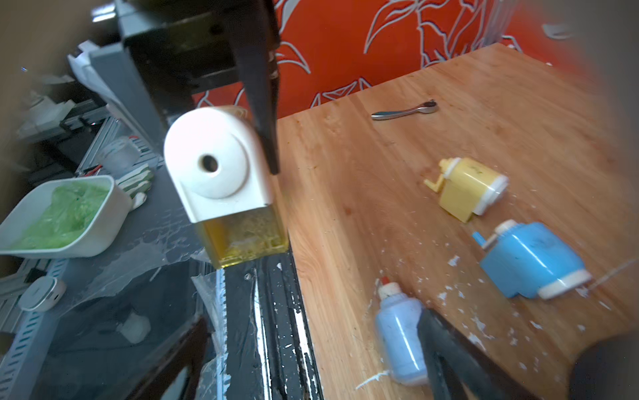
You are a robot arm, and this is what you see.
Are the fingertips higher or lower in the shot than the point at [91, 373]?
In the shot, the fingertips appear higher than the point at [91, 373].
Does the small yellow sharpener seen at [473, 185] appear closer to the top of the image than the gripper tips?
Yes.
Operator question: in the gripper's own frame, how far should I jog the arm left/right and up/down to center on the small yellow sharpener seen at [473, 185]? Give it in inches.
Shift 8.8 in to the right and 1.6 in down.
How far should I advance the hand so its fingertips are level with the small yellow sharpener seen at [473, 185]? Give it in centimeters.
22.5 cm in the pointing direction.
